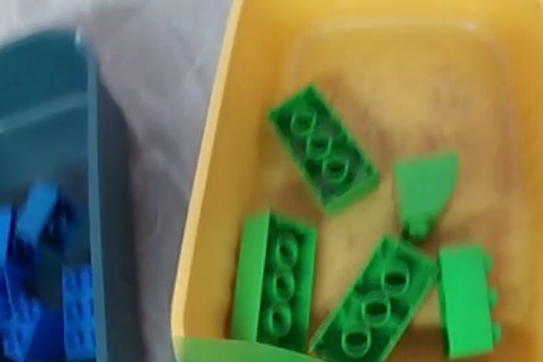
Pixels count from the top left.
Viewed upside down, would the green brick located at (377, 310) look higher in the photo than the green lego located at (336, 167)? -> yes
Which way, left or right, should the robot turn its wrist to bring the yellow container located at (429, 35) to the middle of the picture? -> right
